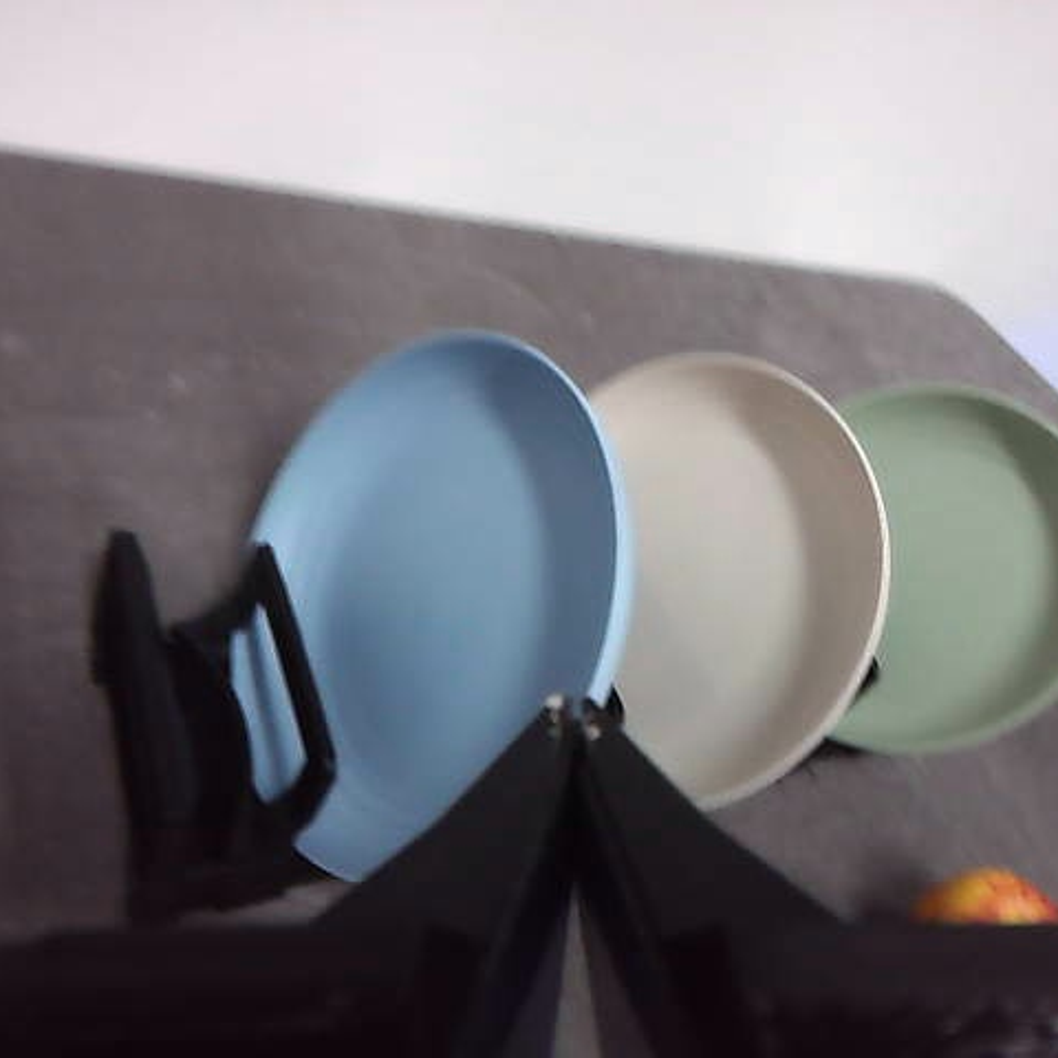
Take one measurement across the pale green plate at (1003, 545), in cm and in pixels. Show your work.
Physical size ≈ 18.8 cm
Edge pixels: (973, 743), (980, 390)
Apparent size = √((980 − 973)² + (743 − 390)²) = 353 px
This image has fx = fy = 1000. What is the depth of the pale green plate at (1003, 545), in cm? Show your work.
Distance = focal length × physical size ÷ apparent size = 1000 × 18.8 ÷ 353 = 53.3 cm
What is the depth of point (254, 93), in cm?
68.7
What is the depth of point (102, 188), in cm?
65.7
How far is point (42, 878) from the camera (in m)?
0.349
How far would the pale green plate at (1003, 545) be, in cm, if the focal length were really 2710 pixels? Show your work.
Distance = focal length × physical size ÷ apparent size = 2710 × 18.8 ÷ 353 = 144.3 cm
